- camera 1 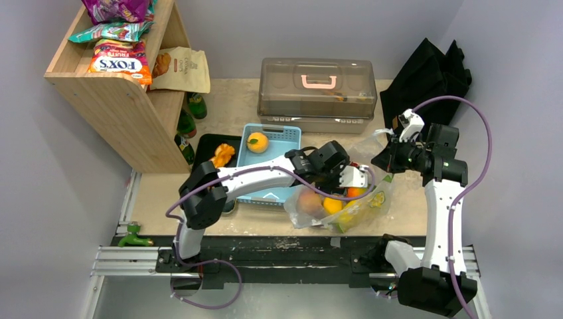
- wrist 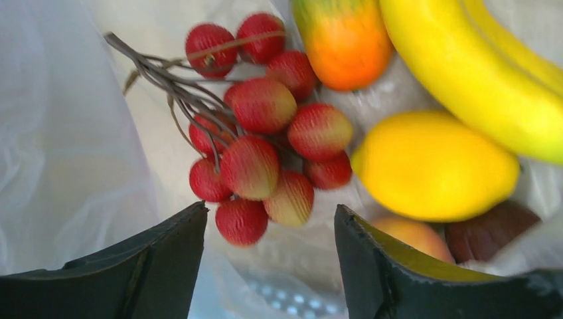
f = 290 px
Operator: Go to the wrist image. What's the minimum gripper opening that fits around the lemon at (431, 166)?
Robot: 0.080 m
